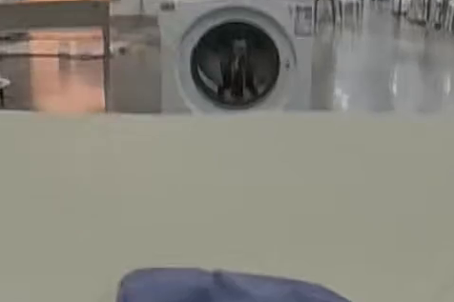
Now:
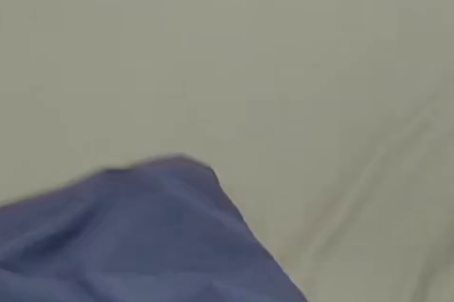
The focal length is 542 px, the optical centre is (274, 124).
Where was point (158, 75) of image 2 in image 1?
[217, 264]
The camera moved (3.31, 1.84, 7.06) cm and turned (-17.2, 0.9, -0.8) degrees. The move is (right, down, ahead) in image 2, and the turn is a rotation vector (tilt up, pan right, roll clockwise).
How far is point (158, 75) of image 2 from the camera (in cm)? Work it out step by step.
Match in image 1: (217, 264)
Lens distortion: small
Without the rotation = (217, 264) rotated by (17.2, -0.9, 0.8) degrees = (209, 98)
Parallax in x = 209 - 158 = 51 px
Pixels from centre = 209 - 274 = -65 px
Depth = (focal length * move right - pixels from centre * move ahead) / parallax = (542 * 3.31 - (-65) * 7.06) / 51 = (1794.02 - (-458.9)) / 51 = 2252.92 / 51 = 44.2 cm
